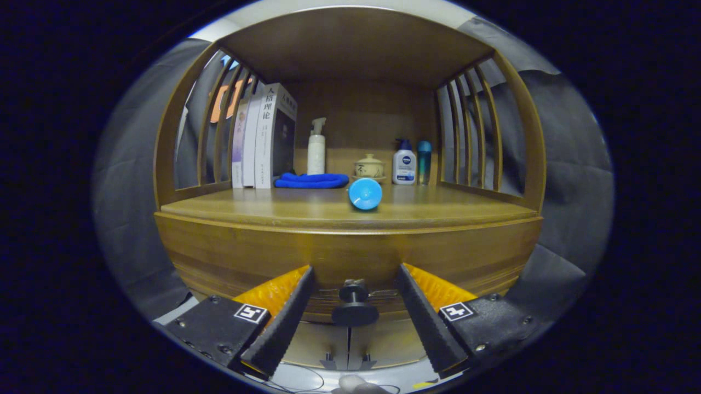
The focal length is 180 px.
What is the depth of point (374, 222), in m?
0.135
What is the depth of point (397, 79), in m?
0.381
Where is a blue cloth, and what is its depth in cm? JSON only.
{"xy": [325, 181], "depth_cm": 33.2}
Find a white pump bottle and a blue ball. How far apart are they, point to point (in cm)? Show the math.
White pump bottle: pixel (317, 141), depth ≈ 40.5 cm
Blue ball: pixel (366, 189), depth ≈ 16.2 cm
Difference across the image ≈ 18.5 cm
Depth difference = 40.5 - 16.2 = 24.3 cm
Distance = √(difference across the image² + depth difference²) = √(18.5² + 24.3²) = 30.5 cm
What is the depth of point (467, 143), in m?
0.314
